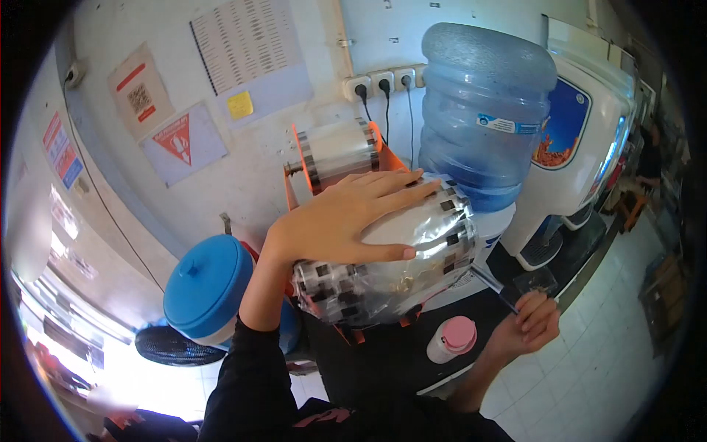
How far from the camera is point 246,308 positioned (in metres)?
0.269

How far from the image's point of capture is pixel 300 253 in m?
0.194

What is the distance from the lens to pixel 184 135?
1.838 ft

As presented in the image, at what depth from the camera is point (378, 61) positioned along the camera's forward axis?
2.083 feet

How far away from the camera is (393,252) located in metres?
0.193

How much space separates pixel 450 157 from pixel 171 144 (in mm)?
838

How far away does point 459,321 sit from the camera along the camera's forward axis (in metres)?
0.402

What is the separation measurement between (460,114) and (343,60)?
0.466m

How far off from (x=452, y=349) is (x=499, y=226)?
32.4 centimetres

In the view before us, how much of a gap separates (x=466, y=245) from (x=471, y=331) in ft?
0.986

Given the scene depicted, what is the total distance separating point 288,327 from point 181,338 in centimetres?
66.6

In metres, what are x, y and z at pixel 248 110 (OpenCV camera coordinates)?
(-0.334, -0.344, 0.606)

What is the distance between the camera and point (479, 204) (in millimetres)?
395

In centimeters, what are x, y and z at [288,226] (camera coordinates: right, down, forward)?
(-5.7, 0.7, 19.6)

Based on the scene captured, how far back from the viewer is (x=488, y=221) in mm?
488

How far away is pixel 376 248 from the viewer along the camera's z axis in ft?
0.624

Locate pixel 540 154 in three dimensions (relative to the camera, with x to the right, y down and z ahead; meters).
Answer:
(0.484, -0.164, 0.414)
